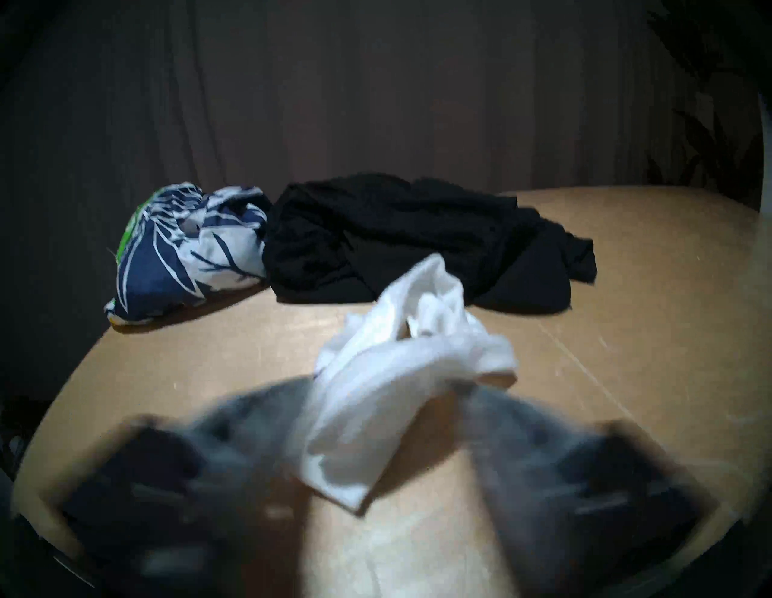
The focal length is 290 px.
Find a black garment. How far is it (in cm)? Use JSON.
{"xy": [341, 237], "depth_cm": 25.0}
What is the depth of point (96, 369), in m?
0.17
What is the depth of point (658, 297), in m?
0.19
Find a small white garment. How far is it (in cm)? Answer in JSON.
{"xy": [376, 376], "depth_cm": 9.5}
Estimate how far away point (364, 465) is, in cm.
9.4
